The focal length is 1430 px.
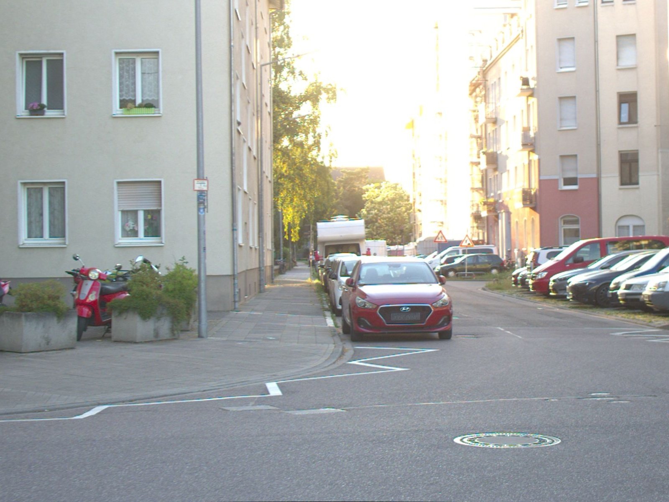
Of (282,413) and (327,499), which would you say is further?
(282,413)

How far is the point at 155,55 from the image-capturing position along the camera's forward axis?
3439 centimetres

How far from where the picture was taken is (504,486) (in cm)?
918

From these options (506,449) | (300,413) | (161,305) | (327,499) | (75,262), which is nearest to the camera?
(327,499)

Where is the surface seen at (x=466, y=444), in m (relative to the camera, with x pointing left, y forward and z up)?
(-1.01, 10.98, -1.47)

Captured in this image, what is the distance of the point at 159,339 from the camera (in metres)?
23.0

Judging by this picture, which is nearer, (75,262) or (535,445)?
(535,445)

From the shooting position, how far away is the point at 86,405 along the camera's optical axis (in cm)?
1638

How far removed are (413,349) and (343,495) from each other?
53.2ft

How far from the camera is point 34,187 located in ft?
113

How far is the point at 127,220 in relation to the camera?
1354 inches

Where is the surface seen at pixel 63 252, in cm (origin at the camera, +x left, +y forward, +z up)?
(655, 3461, -5)

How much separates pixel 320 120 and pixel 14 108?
4318 cm

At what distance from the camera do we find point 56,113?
3455 centimetres

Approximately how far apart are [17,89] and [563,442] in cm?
2572

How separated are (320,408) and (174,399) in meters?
2.60

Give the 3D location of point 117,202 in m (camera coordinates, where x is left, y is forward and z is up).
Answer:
(5.20, 34.35, 1.15)

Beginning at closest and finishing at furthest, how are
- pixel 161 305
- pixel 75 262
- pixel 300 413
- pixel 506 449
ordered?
pixel 506 449 → pixel 300 413 → pixel 161 305 → pixel 75 262

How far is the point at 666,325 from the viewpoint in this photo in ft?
106

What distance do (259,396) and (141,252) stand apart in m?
17.6

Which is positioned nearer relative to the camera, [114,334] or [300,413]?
[300,413]

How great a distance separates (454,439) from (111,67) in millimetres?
24630

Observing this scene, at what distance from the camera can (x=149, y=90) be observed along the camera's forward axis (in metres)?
34.7
